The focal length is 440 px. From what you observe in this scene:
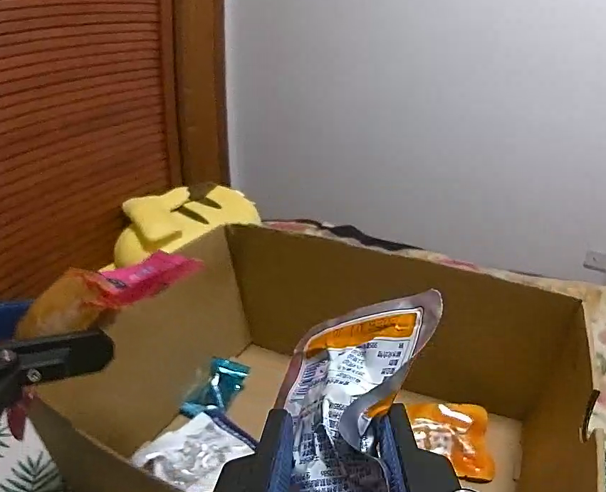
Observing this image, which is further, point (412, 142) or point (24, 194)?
point (412, 142)

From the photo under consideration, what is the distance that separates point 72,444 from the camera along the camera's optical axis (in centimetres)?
18.1

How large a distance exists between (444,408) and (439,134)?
165.5 cm

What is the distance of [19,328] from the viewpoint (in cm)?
17.0

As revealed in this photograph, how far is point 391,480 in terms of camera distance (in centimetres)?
8.7

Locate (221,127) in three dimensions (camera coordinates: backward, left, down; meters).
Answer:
(-2.150, 0.412, -0.606)

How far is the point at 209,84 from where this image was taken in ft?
6.554

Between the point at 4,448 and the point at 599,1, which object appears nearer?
the point at 4,448

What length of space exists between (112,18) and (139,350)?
89.6cm

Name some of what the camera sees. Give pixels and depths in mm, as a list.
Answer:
- silver packet (346,399): 122 mm

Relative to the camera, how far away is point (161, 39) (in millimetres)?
1016

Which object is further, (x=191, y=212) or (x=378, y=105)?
(x=378, y=105)

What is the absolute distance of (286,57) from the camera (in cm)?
194.6

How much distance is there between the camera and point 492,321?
0.300m

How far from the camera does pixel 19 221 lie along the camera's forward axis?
30.14 inches

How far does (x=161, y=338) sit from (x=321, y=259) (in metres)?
0.142

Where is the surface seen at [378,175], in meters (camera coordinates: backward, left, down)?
(-1.979, -0.340, -0.329)

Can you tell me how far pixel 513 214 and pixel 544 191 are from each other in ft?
0.581
